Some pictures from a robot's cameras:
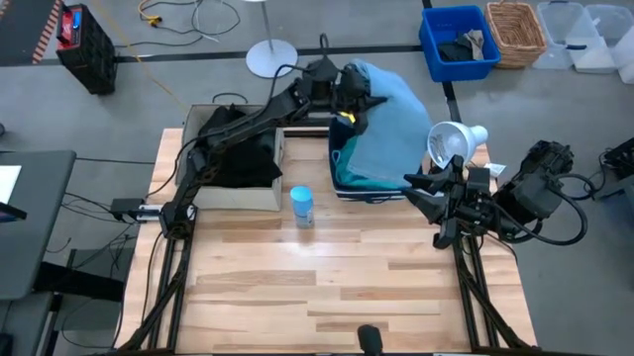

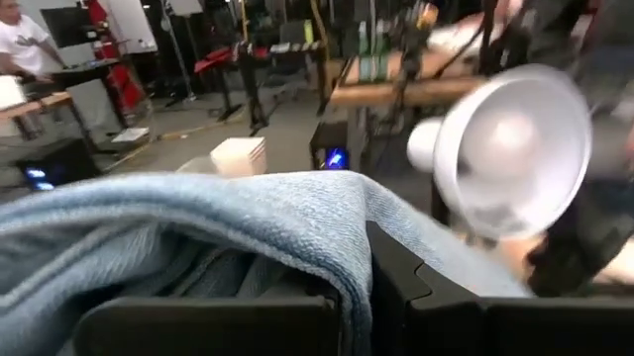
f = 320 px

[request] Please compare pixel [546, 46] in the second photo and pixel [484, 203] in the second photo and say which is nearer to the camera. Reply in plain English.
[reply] The closer one is pixel [484, 203] in the second photo.
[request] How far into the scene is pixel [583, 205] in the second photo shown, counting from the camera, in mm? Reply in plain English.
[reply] Roughly 391 mm from the viewpoint.
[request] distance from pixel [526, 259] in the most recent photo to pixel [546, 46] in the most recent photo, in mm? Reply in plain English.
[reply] Estimated: 301 mm.
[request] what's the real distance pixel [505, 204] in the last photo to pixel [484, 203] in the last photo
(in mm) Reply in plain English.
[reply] About 18 mm apart.
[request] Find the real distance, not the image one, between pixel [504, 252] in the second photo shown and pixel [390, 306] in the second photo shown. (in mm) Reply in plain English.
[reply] Looks like 570 mm.
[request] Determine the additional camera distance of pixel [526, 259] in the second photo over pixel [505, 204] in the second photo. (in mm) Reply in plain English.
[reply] Roughly 178 mm.
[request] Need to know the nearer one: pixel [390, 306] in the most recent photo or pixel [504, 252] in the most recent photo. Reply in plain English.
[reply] Pixel [390, 306] in the most recent photo, I think.
